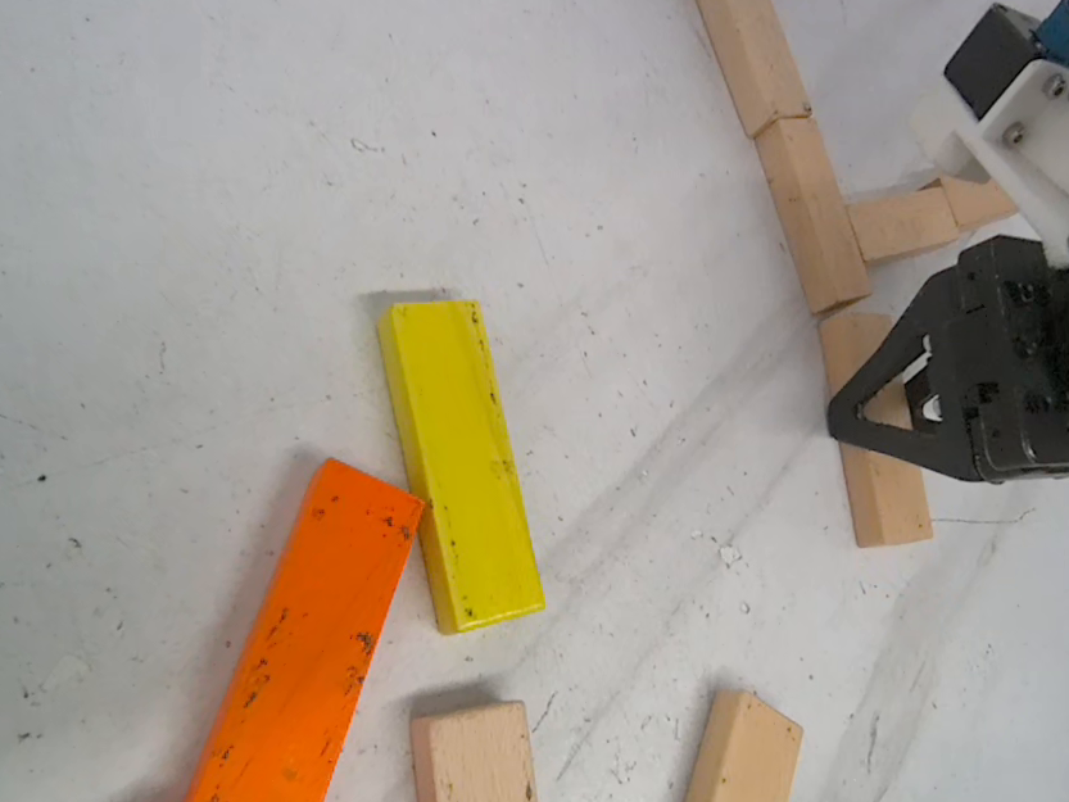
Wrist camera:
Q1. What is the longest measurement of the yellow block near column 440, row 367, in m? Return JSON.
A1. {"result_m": 0.087}

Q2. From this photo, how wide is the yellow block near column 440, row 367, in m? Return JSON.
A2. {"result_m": 0.031}

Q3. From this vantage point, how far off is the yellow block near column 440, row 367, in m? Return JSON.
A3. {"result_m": 0.248}

